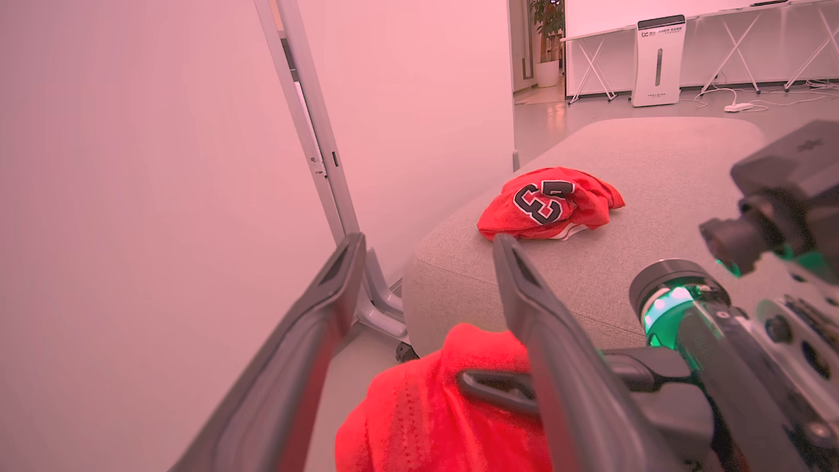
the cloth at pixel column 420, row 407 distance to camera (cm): 13
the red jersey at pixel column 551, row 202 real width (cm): 11
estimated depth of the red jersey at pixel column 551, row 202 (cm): 46
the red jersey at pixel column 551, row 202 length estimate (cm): 21
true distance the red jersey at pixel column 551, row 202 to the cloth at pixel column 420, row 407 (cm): 39
